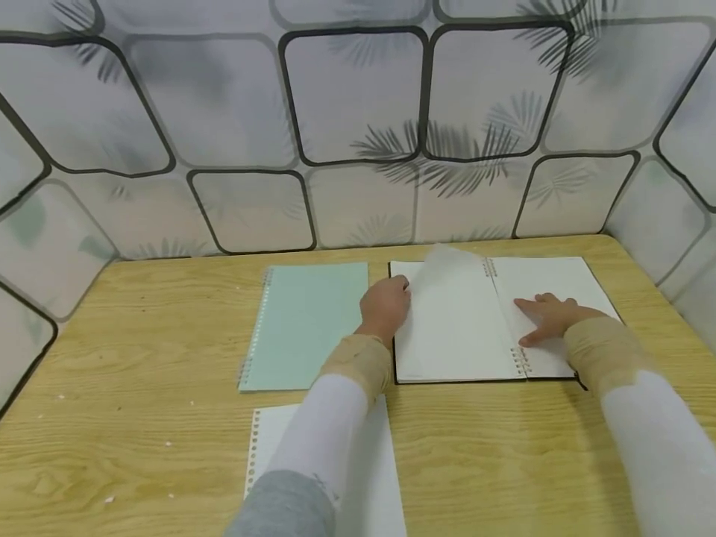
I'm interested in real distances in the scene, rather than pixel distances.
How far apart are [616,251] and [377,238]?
1.499 ft

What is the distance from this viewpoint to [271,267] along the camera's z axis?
67.2cm

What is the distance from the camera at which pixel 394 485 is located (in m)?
0.42

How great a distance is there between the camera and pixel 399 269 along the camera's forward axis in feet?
2.12

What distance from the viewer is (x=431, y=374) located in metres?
0.50

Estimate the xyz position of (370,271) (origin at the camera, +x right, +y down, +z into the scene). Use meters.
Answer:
(0.023, 0.006, 0.645)

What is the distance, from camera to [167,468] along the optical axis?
1.441 feet

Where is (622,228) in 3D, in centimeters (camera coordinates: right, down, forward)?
(50.1, -8.3, 65.4)

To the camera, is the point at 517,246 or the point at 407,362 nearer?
the point at 407,362

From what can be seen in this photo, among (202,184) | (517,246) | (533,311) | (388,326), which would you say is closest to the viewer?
(388,326)

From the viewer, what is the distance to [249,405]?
0.49m

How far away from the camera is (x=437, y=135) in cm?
55.0

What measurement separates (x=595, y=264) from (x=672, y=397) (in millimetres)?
386

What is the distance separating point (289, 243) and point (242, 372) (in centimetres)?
28.4

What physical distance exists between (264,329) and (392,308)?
0.21 meters

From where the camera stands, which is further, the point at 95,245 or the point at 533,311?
the point at 95,245

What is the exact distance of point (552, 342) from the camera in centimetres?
47.6

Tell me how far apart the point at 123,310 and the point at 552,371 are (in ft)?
2.21

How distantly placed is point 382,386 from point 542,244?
47.4cm

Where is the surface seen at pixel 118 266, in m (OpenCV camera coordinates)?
(-0.445, -0.004, 0.691)

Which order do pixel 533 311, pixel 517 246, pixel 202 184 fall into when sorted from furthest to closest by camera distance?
pixel 517 246 > pixel 202 184 > pixel 533 311

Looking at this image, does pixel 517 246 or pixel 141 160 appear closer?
pixel 141 160

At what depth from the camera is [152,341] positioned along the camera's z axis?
1.873ft
